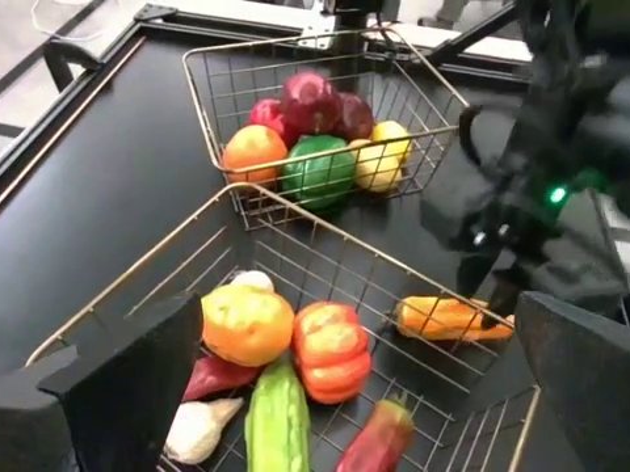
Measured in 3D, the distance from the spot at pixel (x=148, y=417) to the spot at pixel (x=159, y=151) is 54.6 cm.
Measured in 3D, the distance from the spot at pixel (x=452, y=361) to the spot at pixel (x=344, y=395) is 13.4 cm.
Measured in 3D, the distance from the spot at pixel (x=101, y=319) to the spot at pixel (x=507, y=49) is 79.6 cm.
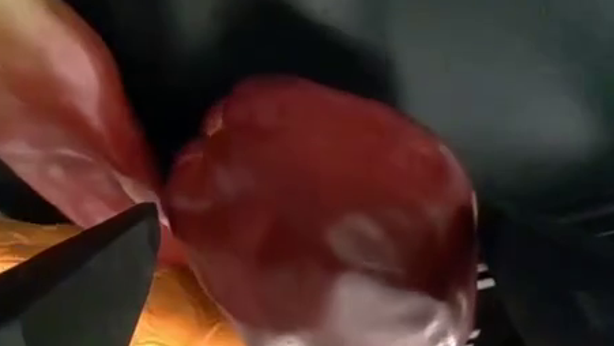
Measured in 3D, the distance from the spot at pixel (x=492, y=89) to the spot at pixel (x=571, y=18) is 3.1 cm.
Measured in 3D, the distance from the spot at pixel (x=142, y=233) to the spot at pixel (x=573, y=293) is 8.3 cm.
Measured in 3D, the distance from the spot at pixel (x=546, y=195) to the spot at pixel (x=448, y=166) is 11.0 cm.
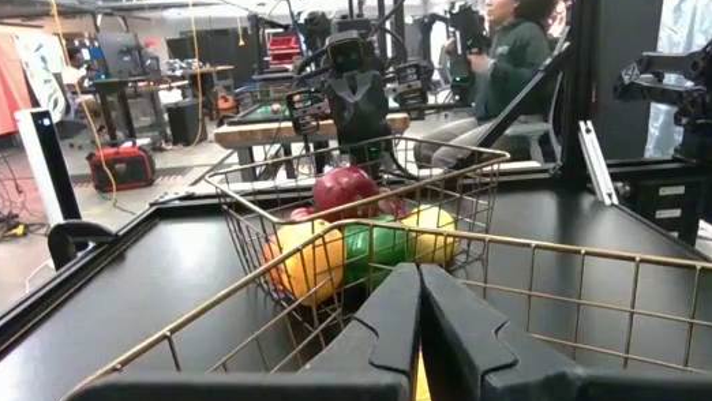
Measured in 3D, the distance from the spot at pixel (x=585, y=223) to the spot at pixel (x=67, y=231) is 72.3 cm.
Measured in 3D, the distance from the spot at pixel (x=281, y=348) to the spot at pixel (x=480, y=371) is 36.2 cm.
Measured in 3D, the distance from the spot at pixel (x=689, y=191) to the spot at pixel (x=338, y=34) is 66.5 cm.
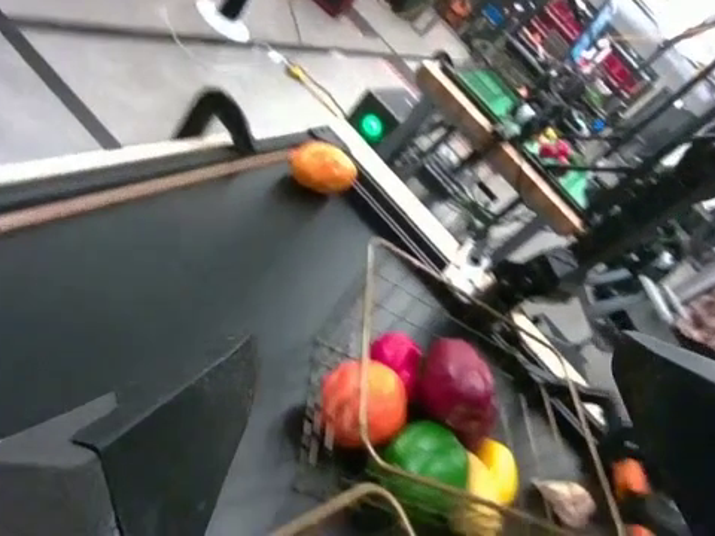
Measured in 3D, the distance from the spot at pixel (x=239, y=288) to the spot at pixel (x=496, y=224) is 249.5 cm.
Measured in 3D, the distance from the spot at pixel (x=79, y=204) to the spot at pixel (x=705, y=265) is 470.9 cm.
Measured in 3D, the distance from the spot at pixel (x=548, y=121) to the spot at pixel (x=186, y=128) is 126.4 cm.
